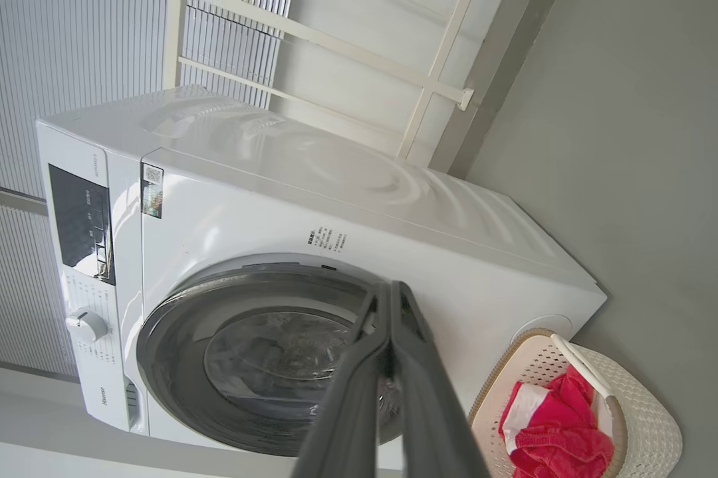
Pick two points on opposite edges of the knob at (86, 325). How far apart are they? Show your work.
Physical size: about 5.9 cm
Opposite edges: (76, 311), (97, 340)
Size in the image = sqrt((97 - 76)^2 + (340 - 311)^2) = 36 px
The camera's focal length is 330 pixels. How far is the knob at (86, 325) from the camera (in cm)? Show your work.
Depth = focal length * physical size / size in the image = 330 * 5.9 / 36 = 54.1 cm
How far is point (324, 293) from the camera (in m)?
0.462
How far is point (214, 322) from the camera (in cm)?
50.6
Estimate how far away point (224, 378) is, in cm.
62.1
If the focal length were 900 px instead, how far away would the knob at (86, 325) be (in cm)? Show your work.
Depth = focal length * physical size / size in the image = 900 * 5.9 / 36 = 147.5 cm
